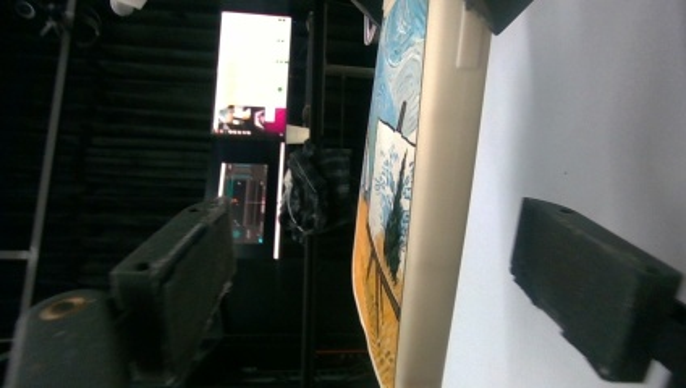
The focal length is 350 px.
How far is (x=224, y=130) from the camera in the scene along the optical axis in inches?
74.59

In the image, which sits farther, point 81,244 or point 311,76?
point 81,244

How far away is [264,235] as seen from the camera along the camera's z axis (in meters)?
1.76

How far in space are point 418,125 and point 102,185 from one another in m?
2.58

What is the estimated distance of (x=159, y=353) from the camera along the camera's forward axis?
2.52 inches

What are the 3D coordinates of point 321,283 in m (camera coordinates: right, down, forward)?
(-0.099, 0.402, 1.580)

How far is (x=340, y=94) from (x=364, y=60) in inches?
12.02

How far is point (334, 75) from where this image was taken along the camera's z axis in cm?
217.3

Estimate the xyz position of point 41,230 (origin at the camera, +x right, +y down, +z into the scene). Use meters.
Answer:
(-1.784, 0.213, 2.058)

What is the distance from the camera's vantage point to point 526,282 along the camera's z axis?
91 millimetres

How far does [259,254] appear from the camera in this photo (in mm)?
1746

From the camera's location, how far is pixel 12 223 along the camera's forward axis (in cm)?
211.9

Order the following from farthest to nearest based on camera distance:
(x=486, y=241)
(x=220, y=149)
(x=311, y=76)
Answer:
(x=220, y=149), (x=311, y=76), (x=486, y=241)

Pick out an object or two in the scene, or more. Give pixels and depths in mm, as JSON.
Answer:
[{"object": "case", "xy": [429, 201], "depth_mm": 77}]

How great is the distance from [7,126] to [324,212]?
2361 mm

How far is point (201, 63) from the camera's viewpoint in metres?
2.31

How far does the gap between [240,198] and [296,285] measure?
549 mm

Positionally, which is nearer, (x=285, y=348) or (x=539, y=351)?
(x=539, y=351)
